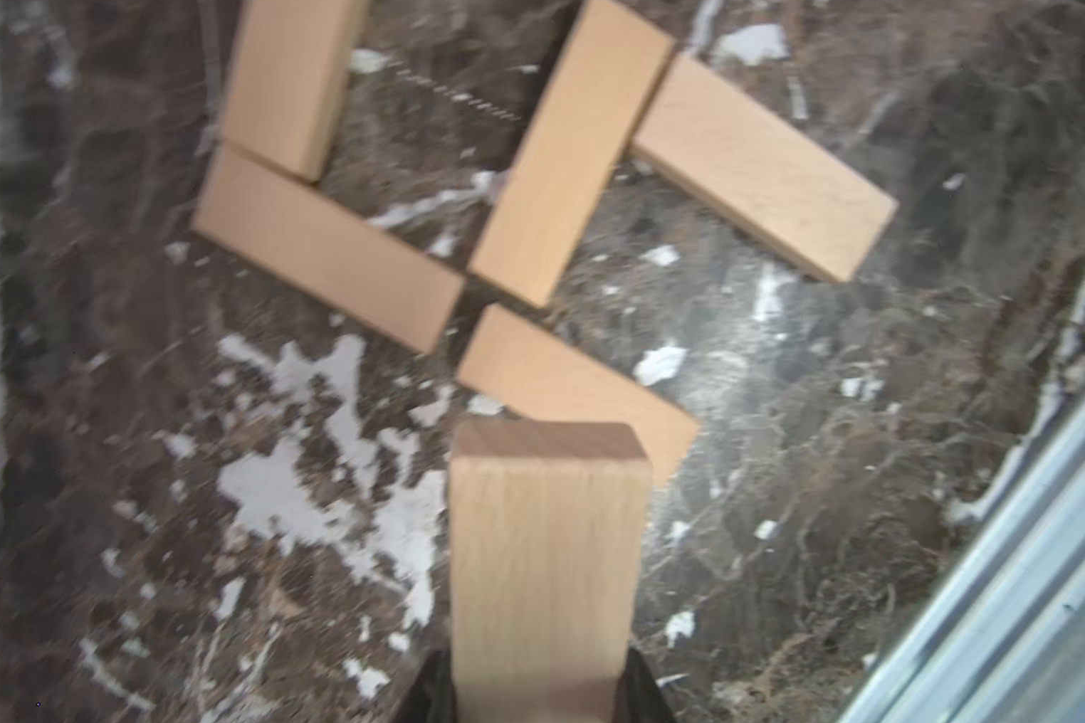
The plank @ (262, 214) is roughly three centimetres across.
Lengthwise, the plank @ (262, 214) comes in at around nine centimetres.
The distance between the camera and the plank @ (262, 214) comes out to sixteen centimetres.
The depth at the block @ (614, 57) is fifteen centimetres.
